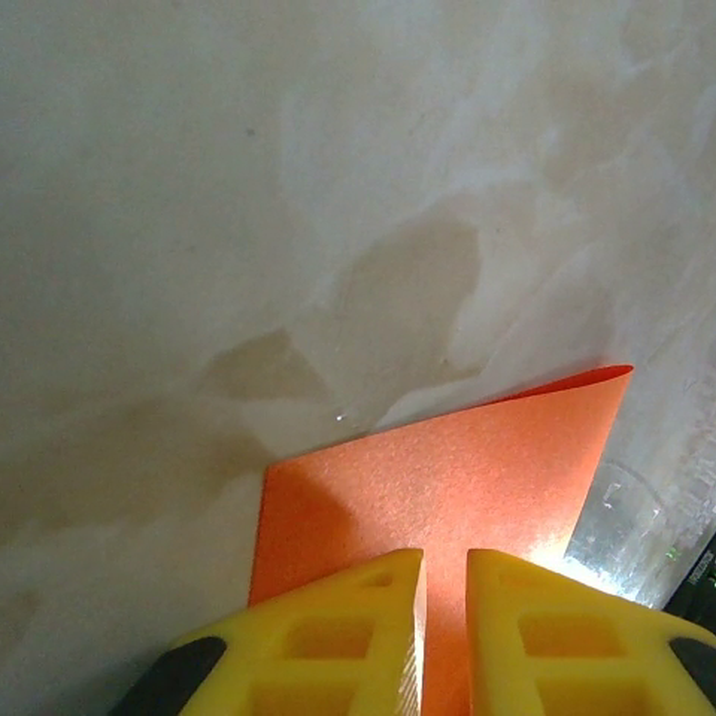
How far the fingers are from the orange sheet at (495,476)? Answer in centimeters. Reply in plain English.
About 2.2cm from the orange sheet.
